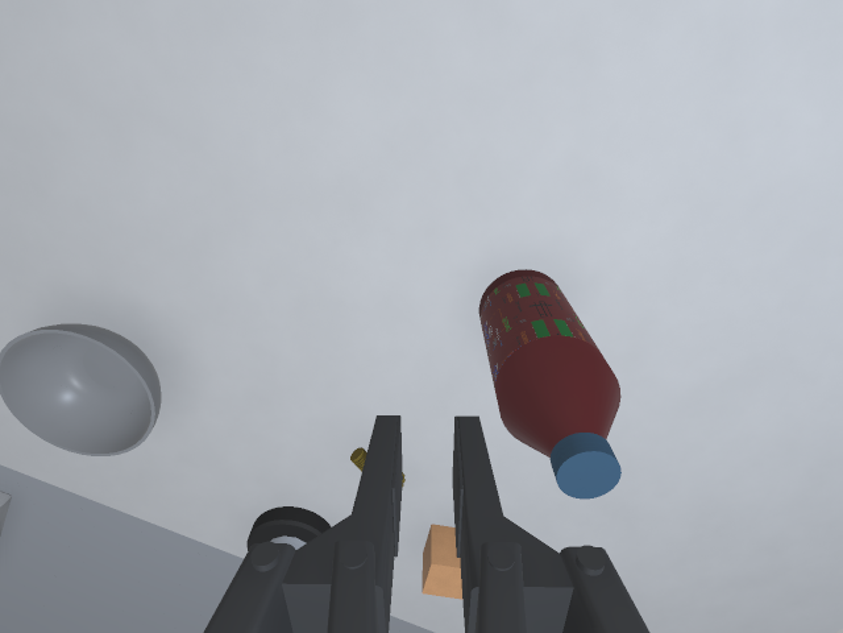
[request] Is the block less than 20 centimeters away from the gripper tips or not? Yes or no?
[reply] no
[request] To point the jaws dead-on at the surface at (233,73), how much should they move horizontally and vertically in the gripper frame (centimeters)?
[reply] left: 13.1, up: 8.2
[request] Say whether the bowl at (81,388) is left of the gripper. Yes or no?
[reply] yes
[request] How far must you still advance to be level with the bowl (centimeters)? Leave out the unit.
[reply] 24.5
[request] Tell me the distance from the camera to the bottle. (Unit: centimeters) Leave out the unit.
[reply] 24.8
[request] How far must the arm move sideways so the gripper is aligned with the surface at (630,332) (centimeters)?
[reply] right: 17.0
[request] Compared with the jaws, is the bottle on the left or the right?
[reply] right
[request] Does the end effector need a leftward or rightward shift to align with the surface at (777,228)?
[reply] right
